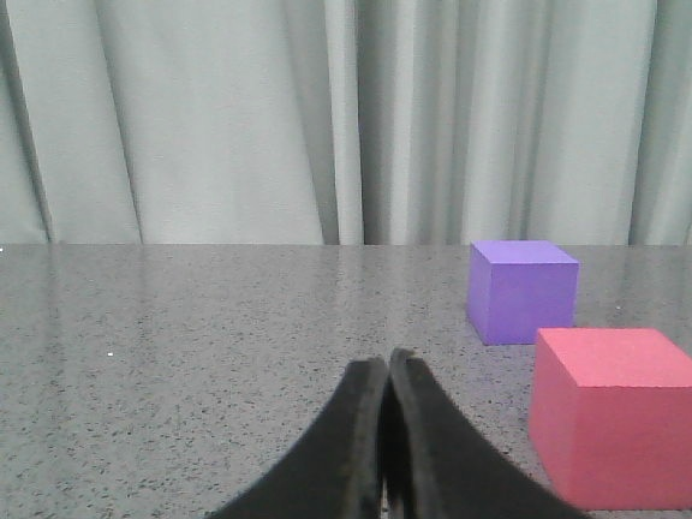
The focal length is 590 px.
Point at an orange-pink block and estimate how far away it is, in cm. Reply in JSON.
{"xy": [626, 411], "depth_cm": 23.9}
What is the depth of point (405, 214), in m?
0.665
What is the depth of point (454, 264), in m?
0.594
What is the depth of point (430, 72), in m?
0.636
